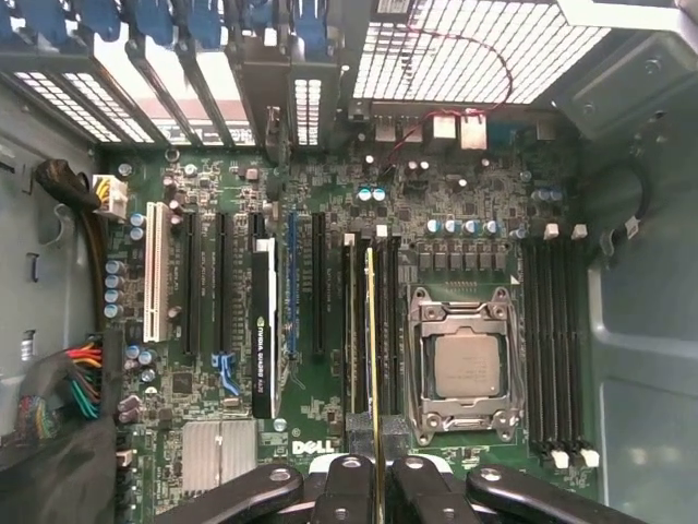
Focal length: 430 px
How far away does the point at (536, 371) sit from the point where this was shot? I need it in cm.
28.9
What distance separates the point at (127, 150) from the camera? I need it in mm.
279
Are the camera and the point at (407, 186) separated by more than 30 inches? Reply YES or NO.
NO
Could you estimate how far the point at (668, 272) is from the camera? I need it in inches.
9.4
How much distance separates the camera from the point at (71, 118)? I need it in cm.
23.2
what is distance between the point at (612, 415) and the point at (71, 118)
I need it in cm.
37.1
